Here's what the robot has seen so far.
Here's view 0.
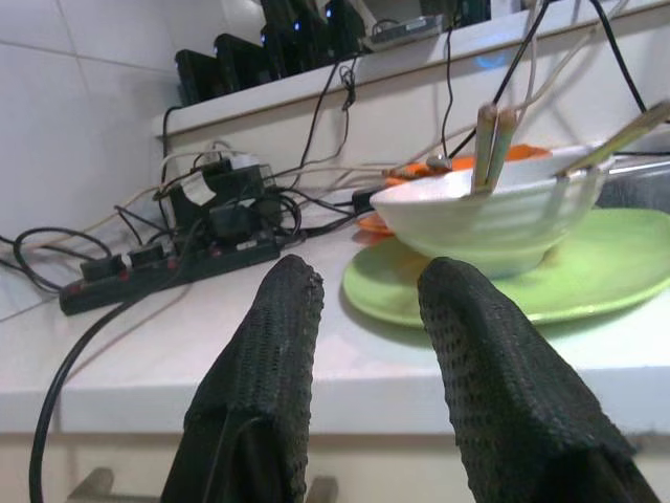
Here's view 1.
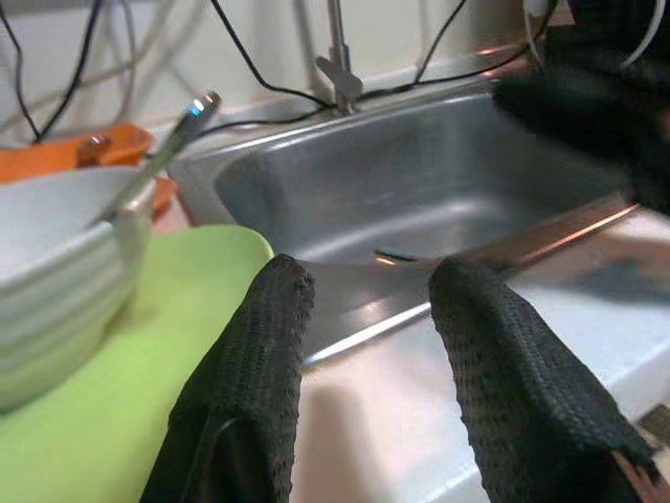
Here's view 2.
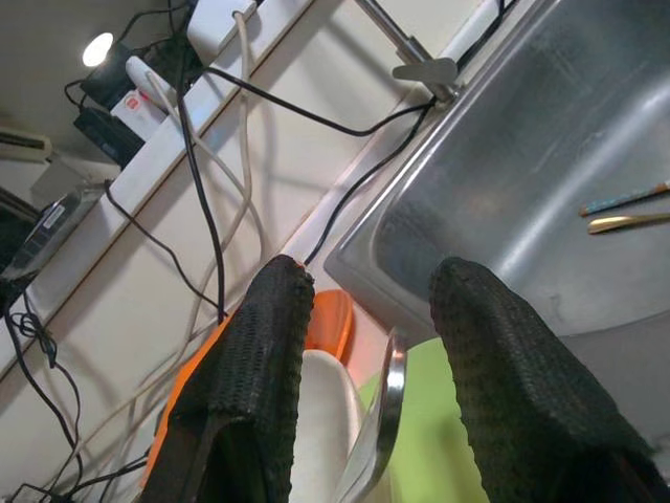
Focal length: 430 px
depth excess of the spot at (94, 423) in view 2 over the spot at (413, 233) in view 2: 8.3 cm
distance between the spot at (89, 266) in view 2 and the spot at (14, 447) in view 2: 25.9 cm
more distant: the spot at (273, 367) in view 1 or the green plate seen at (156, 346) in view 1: the green plate seen at (156, 346) in view 1
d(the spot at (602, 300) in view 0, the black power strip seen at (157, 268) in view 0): 46.1 cm
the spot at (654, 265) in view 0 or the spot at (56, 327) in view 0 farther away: the spot at (56, 327) in view 0
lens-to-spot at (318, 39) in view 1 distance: 61.8 cm
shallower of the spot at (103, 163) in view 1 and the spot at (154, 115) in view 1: the spot at (103, 163) in view 1
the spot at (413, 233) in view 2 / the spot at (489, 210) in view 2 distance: 10.6 cm
